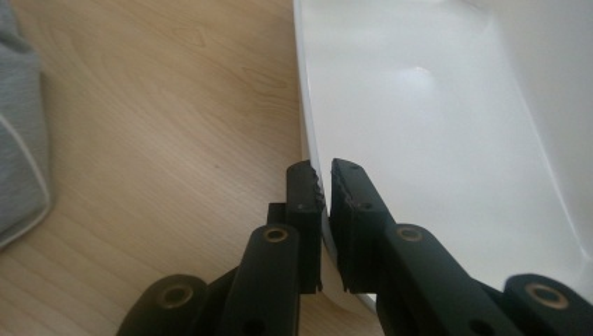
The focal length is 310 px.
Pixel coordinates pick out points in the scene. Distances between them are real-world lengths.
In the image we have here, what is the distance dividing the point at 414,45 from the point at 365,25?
0.043 m

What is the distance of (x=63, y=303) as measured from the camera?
0.159m

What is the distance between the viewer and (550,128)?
0.216 metres

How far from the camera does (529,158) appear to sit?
21.4 centimetres

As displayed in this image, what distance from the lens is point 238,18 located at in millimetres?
254

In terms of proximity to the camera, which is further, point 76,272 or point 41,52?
point 41,52

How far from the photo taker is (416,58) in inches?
9.61

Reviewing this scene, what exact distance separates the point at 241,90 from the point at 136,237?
0.396 ft

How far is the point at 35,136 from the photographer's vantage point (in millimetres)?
172

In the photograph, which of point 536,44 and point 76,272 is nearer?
point 76,272

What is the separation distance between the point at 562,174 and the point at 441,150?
0.268ft

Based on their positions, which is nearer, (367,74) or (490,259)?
(490,259)

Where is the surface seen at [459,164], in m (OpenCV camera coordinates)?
(0.113, -0.002, 0.209)

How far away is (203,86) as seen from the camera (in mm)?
223

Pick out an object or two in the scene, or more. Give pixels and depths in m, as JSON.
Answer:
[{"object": "white bin", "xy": [432, 140], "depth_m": 0.215}]

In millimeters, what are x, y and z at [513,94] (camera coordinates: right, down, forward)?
(170, -57, 235)

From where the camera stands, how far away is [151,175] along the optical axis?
19.2cm

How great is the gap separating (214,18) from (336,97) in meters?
0.124
